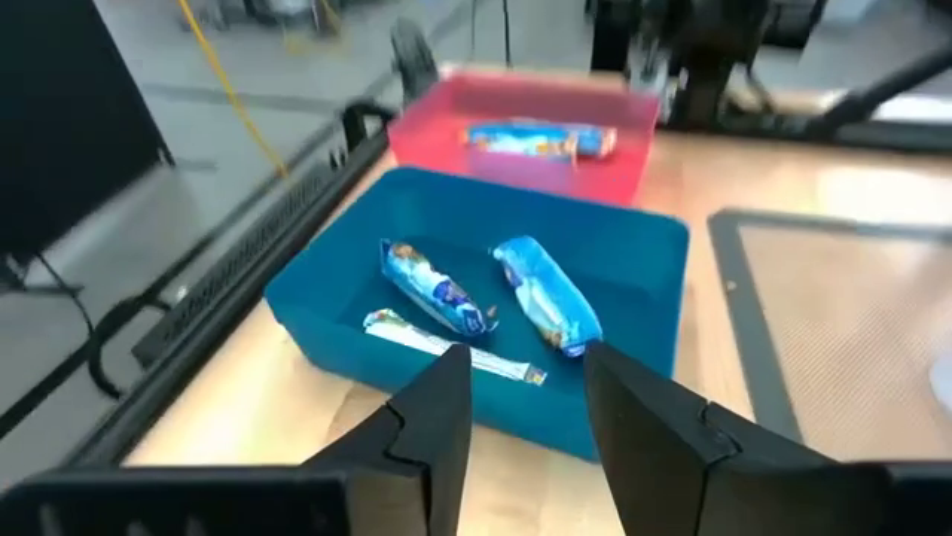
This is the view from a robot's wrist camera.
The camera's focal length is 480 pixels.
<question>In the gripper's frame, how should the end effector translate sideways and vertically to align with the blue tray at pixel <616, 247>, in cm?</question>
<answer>right: 9.8 centimeters, down: 5.7 centimeters</answer>
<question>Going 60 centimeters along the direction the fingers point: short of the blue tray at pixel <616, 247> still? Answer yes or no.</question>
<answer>no</answer>
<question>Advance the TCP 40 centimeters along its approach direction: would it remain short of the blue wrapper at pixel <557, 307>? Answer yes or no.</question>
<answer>no</answer>
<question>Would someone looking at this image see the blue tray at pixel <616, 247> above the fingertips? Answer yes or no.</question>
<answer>yes</answer>
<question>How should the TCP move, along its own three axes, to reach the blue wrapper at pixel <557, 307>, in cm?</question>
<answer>right: 4.6 centimeters, down: 8.9 centimeters, forward: 22.9 centimeters</answer>
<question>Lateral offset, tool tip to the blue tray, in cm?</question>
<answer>right: 9.8 centimeters</answer>
